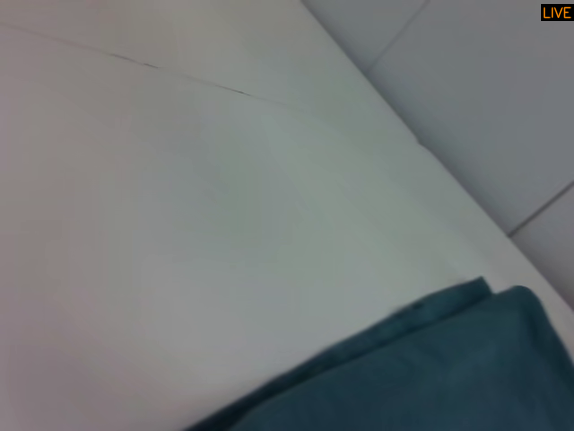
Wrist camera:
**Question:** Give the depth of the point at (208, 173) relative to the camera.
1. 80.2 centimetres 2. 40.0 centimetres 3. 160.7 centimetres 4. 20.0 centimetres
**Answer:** 2

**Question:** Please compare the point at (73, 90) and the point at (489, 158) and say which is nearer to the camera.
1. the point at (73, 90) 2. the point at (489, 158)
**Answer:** 1

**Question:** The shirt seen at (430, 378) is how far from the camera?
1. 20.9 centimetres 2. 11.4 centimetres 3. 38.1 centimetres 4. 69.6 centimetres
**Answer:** 3

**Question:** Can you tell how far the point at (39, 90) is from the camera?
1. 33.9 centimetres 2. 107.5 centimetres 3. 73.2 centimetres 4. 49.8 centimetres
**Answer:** 1

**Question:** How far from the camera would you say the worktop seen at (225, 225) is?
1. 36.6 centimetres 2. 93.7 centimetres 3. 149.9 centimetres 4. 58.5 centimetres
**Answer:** 1

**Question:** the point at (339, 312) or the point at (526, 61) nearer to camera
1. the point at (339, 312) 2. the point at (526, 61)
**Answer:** 1

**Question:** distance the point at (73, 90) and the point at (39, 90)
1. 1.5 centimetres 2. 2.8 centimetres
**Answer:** 2

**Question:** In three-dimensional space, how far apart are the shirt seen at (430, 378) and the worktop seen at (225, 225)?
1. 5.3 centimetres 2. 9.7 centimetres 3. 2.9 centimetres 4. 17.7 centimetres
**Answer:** 4

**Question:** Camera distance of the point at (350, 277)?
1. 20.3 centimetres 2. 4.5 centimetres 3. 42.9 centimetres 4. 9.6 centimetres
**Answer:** 3

